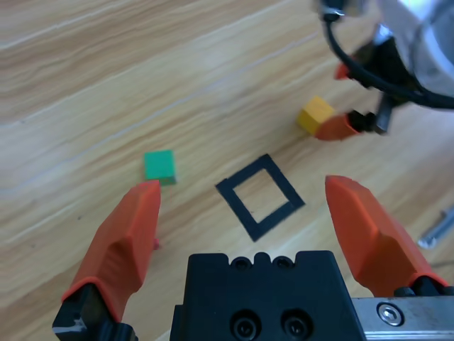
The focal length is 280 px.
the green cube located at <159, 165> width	4 centimeters.
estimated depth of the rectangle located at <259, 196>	43 centimeters.
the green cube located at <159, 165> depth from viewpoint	39 centimeters.
